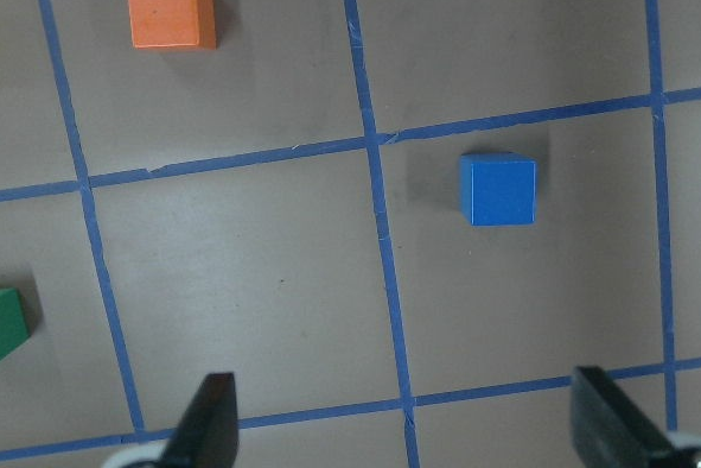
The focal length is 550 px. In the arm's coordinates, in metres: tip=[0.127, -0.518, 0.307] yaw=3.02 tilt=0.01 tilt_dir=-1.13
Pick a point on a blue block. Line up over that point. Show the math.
Blue block: at (497, 182)
Spot straight below the gripper: (376, 213)
Error right in the picture ≈ 0.090 m
Error up in the picture ≈ 0.030 m
Picture right, in the arm's axes = (cos(yaw), sin(yaw)) = (cos(3.02), sin(3.02)) = (-0.993, 0.121)
Picture up, in the arm's axes = (-sin(yaw), cos(yaw)) = (-0.121, -0.993)
Move = error right × picture right + error up × picture up = 0.090 × (-0.993, 0.121) + 0.030 × (-0.121, -0.993) = (-0.093, -0.019) m
Target = tip + move = (0.127, -0.518) + (-0.093, -0.019) = (0.034, -0.537) m
Length of the move = √((-0.093)² + (-0.019)²) = 0.095 m
Lined up before the move (within 0.02 m)? 0.095 ≥ 0.02, so no
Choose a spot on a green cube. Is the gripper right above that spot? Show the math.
Green cube: at (2, 330)
Spot straight below the gripper: (376, 213)
Error right in the picture ≈ -0.314 m
Error up in the picture ≈ -0.089 m
Picture right, in the arm's axes = (cos(yaw), sin(yaw)) = (cos(3.02), sin(3.02)) = (-0.993, 0.121)
Picture up, in the arm's axes = (-sin(yaw), cos(yaw)) = (-0.121, -0.993)
Move = error right × picture right + error up × picture up = -0.314 × (-0.993, 0.121) + (-0.089) × (-0.121, -0.993) = (0.323, 0.050) m
Target = tip + move = (0.127, -0.518) + (0.323, 0.050) = (0.450, -0.468) m
Length of the move = √(0.323² + 0.050²) = 0.327 m
Lined up (within 0.02 m)? 0.327 ≥ 0.02, so no
